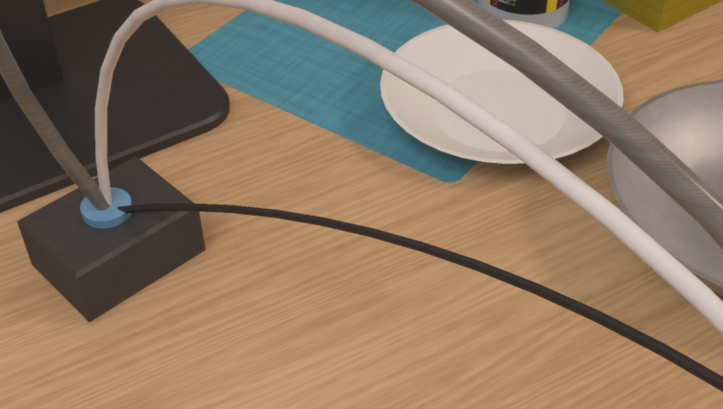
Operator: Checking: how far is the spot at pixel (x=42, y=83) from my camera right now? A rough figure will do.
Robot: 65 centimetres
Operator: Q: distance between the spot at pixel (x=0, y=296) and the spot at pixel (x=308, y=238)? A rough figure will do.
Robot: 16 centimetres
Operator: Let me check the distance from the spot at pixel (x=49, y=265) to the spot at pixel (x=42, y=83). A rough figure will do.
Robot: 17 centimetres
Operator: How far is the spot at pixel (x=49, y=265) from where the picture was taken? A rough figure will do.
Robot: 52 centimetres
